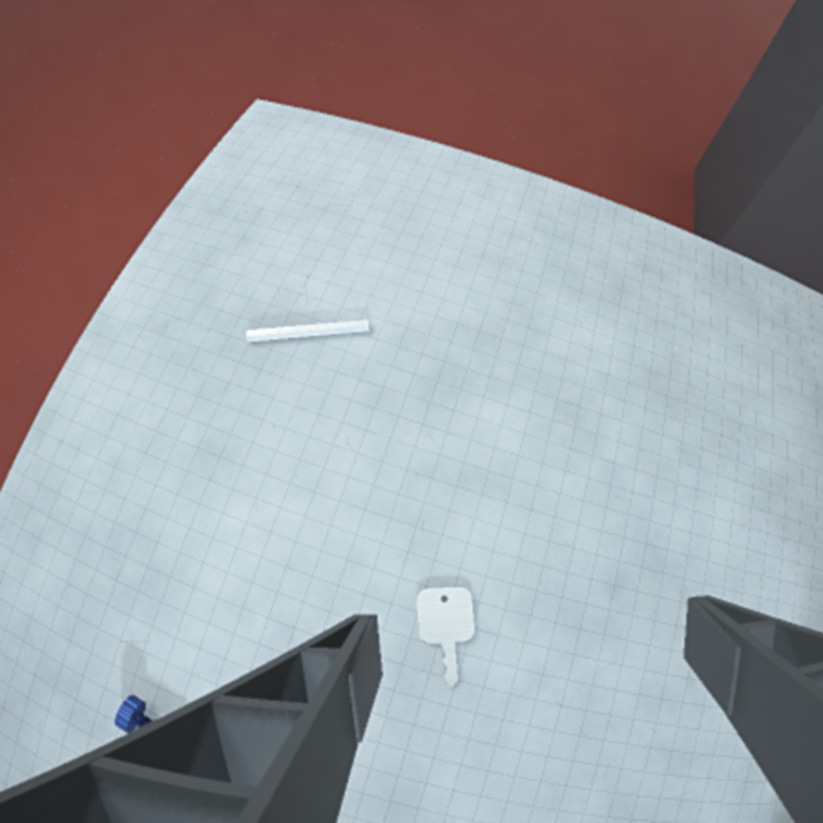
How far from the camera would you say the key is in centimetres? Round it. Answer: 27 cm
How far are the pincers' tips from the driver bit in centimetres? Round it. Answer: 26 cm
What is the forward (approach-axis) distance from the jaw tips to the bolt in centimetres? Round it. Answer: 10 cm
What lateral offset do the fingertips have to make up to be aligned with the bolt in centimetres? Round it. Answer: 17 cm left
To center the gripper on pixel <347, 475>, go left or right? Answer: left
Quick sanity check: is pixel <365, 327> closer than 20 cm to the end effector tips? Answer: no
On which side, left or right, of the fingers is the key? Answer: left
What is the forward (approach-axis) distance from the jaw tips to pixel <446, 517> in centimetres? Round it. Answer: 19 cm
